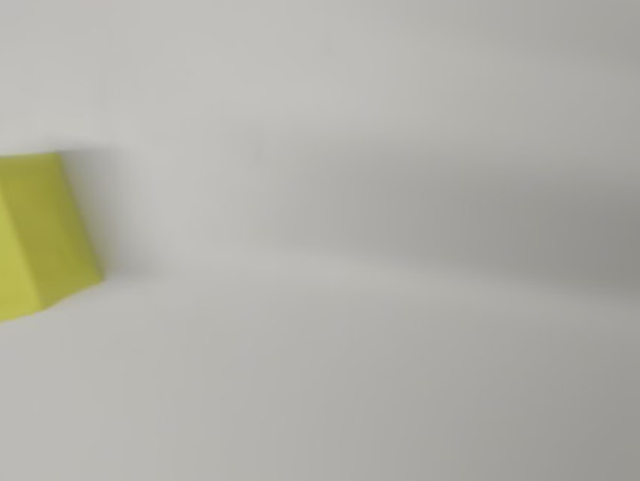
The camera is 300 mm above the work surface.
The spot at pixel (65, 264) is 26 mm above the work surface.
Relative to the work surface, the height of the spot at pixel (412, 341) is 0 mm.
